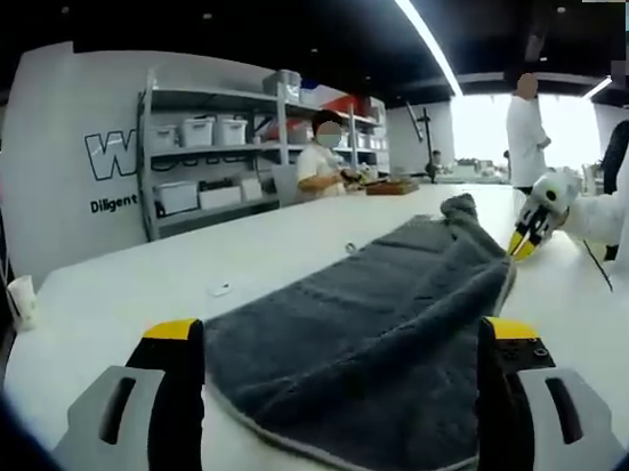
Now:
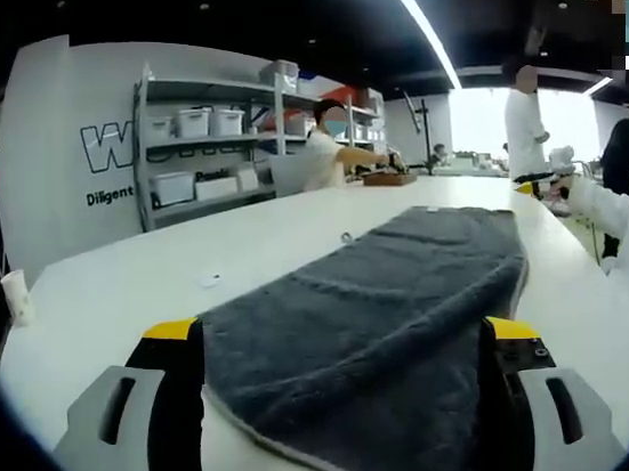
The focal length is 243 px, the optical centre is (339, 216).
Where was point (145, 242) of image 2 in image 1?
[150, 250]
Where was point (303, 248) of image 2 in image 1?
[305, 257]
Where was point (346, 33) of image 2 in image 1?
[347, 42]
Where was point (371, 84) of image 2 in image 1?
[373, 93]
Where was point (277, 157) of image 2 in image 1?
[280, 167]
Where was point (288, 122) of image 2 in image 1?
[291, 132]
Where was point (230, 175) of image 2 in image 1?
[233, 184]
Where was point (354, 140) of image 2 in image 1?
[357, 149]
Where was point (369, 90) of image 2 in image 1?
[371, 99]
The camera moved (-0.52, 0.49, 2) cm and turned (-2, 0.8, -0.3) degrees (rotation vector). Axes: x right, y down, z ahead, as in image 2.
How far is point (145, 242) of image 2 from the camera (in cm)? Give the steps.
Match in image 1: (150, 250)
Lens distortion: too large to triangulate
Depth by eye ≈ 57.1 cm
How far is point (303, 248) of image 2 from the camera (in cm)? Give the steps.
Match in image 1: (305, 257)
Lens distortion: small
Corrected for the turn = (305, 257) rotated by (2, -0.8, 0.3) degrees = (302, 248)
Shift in x = 302 - 303 = -1 px, too small to triangulate
Depth by eye ≈ 46.3 cm
